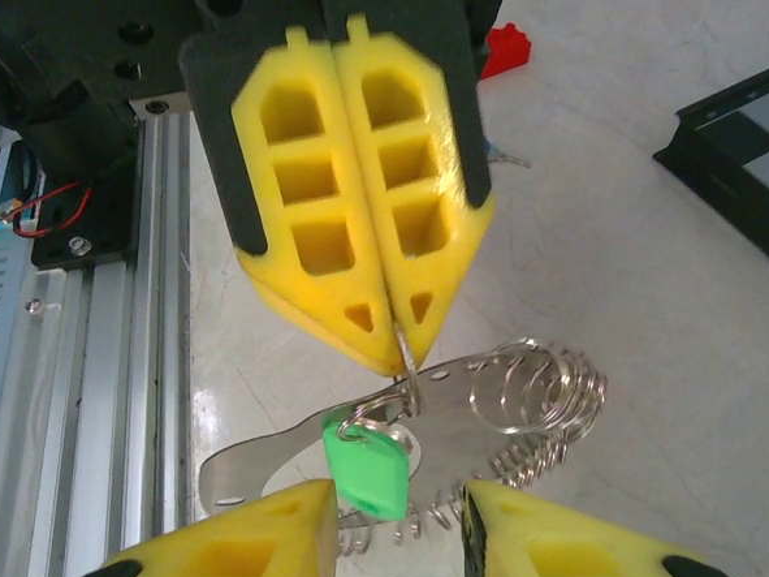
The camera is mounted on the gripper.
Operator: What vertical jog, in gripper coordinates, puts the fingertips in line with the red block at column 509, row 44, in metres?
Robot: Up by 0.09 m.
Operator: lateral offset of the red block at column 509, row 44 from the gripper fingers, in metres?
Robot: Right by 0.10 m.
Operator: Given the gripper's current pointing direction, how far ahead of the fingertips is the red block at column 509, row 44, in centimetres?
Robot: Roughly 42 cm.
